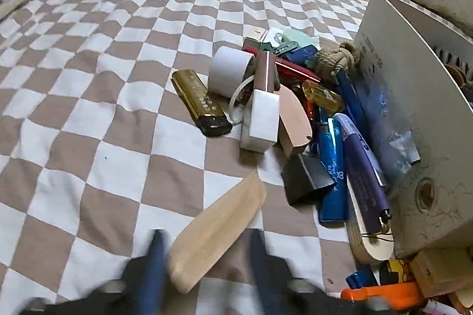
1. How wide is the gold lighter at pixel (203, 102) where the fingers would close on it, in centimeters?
2.2
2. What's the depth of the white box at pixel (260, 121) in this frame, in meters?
0.179
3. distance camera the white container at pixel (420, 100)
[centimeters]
14.4
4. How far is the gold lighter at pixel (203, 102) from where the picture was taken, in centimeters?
21.1
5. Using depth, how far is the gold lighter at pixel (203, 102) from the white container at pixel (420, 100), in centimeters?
17.9
